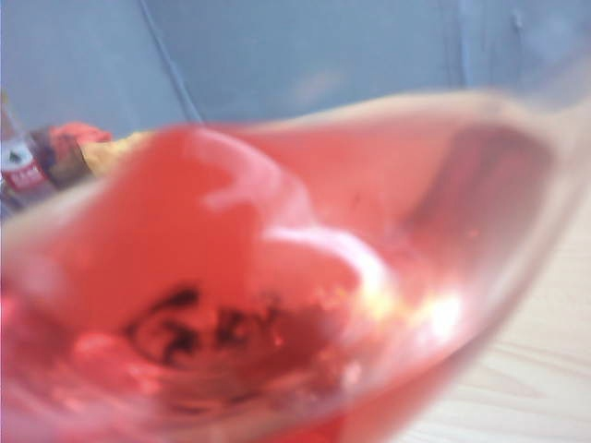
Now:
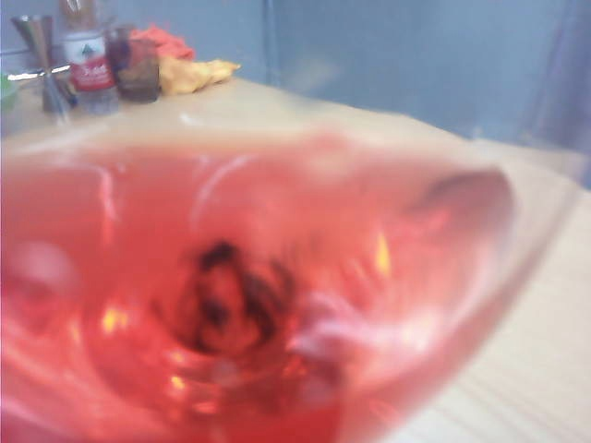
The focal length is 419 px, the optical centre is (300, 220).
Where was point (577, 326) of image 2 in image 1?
[499, 277]
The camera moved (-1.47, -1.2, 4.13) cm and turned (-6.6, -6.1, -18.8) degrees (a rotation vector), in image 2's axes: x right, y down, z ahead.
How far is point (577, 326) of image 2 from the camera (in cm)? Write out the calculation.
Same point in image 1: (499, 277)
Lens distortion: small
Corrected for the turn = (499, 277) rotated by (6.6, 6.1, 18.8) degrees = (529, 302)
Disparity in x = 529 - 577 = -48 px
Pixels from centre = 529 - 300 = 229 px
Depth = (focal length * move right - pixels from centre * move ahead) / disparity = (419 * (-1.47) - 229 * 4.13) / (-48) = (-615.93 - 945.77) / (-48) = -1561.7 / (-48) = 32.5 cm
